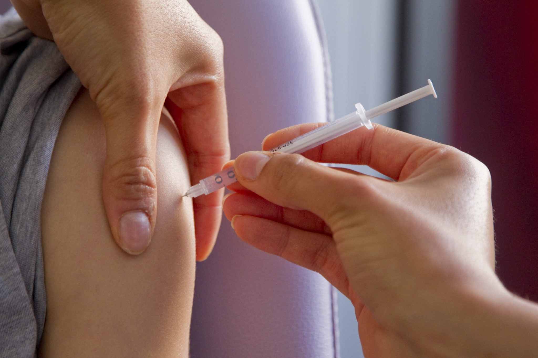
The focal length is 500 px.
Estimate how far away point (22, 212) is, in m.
0.168
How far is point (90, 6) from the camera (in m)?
0.181
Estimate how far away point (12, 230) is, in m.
0.165
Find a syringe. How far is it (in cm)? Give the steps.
Position in the image: (317, 137)
Edges: (183, 195), (433, 86)
Size in the image = sqrt((433 - 183)^2 + (195 - 86)^2) = 273 px
True size: about 10.8 cm
Depth = focal length * true size / size in the image = 500 * 10.8 / 273 = 19.8 cm
